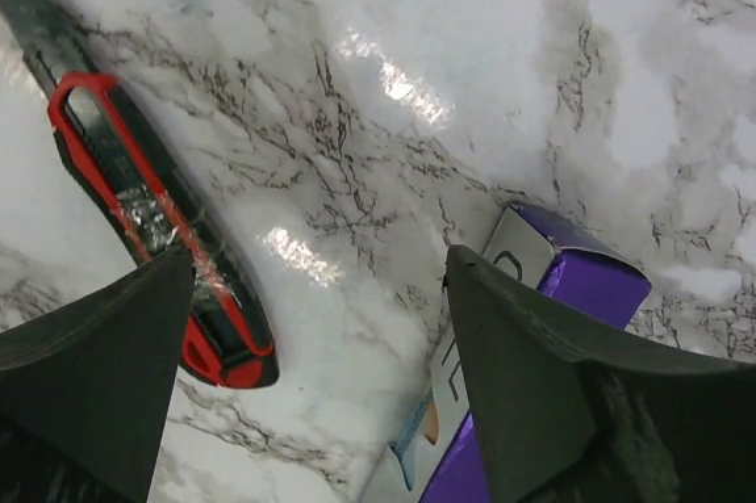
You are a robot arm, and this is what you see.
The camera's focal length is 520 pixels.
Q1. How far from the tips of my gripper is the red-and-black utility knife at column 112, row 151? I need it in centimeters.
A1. 9.0

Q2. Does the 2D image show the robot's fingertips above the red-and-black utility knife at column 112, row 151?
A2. no

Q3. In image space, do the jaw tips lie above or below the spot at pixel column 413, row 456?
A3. above

